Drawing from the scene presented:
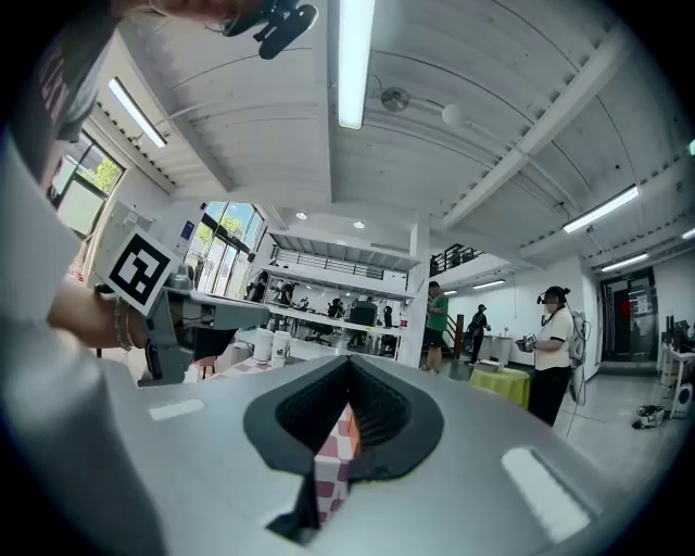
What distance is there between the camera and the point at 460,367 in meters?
2.823

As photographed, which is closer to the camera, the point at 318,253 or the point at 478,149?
the point at 478,149

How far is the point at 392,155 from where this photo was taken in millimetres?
1568

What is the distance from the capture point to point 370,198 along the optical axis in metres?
2.380

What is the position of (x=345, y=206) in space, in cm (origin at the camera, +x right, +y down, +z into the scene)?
(-5.1, -106.8, 241.3)

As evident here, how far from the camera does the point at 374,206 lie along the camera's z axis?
2417 millimetres

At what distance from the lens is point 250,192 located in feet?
7.958

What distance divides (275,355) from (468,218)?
3052mm

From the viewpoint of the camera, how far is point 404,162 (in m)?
1.613

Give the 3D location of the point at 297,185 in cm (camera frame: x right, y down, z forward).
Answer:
(-83.0, -144.6, 234.3)

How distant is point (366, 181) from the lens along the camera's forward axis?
6.745 ft

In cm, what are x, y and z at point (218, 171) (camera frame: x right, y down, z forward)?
(-210.9, -169.9, 195.5)

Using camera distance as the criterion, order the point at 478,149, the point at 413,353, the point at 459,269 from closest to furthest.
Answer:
the point at 478,149 → the point at 413,353 → the point at 459,269

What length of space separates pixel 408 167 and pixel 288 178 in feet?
5.712

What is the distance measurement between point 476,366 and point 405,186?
236.1cm

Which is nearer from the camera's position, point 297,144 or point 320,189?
point 297,144

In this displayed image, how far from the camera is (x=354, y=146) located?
1533mm

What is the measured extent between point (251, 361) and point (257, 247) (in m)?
1.302

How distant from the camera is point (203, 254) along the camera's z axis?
13.703 feet

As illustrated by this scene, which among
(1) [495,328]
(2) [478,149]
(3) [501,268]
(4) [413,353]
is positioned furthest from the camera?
(1) [495,328]

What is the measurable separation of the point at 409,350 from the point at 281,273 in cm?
179.8

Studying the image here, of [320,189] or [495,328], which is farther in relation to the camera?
[495,328]

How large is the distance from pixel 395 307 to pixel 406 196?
324.0 centimetres
